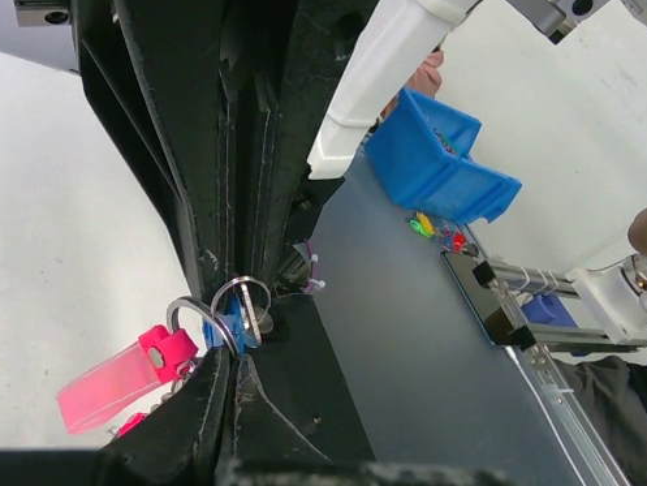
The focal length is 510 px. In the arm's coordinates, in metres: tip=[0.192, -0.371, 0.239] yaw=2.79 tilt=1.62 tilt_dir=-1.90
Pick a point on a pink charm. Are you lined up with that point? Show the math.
Pink charm: at (155, 360)
Where the gripper would land if lowered vertically: (230, 363)
Offset right in the picture ≈ -0.010 m
Offset up in the picture ≈ 0.026 m
Picture right, in the arm's axes = (cos(yaw), sin(yaw)) = (cos(2.79), sin(2.79)) = (-0.939, 0.344)
Picture up, in the arm's axes = (-sin(yaw), cos(yaw)) = (-0.344, -0.939)
Move = offset right × picture right + offset up × picture up = -0.010 × (-0.939, 0.344) + 0.026 × (-0.344, -0.939) = (0.000, -0.028) m
New position = tip + move = (0.192, -0.371) + (0.000, -0.028) = (0.192, -0.399) m
Length of the move = √(0.000² + (-0.028)²) = 0.028 m
Lined up (within 0.02 m)? 0.028 ≥ 0.02, so no
